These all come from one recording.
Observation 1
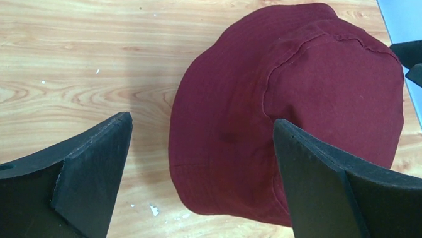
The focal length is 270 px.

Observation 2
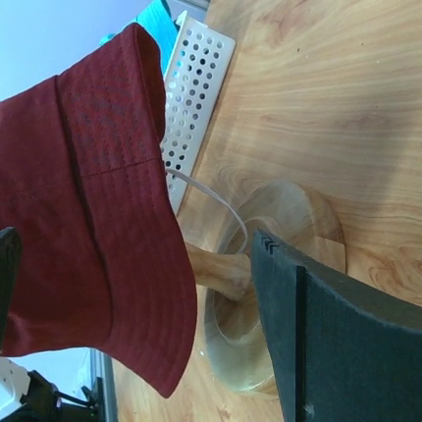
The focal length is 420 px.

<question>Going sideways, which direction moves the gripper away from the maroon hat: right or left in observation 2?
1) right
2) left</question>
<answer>1</answer>
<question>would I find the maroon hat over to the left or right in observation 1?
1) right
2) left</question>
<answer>1</answer>
